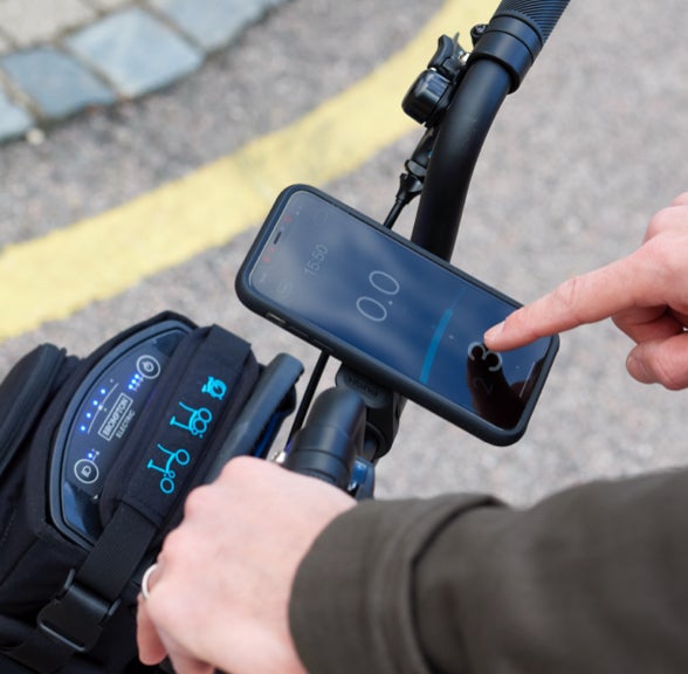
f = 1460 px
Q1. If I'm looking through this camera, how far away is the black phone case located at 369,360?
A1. roughly 0.677 m

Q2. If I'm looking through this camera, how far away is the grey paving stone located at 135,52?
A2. roughly 1.379 m

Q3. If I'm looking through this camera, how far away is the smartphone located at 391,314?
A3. roughly 0.706 m

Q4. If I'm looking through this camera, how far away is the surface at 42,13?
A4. roughly 1.378 m

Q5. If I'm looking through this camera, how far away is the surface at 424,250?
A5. roughly 0.708 m

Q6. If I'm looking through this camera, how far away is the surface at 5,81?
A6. roughly 1.312 m

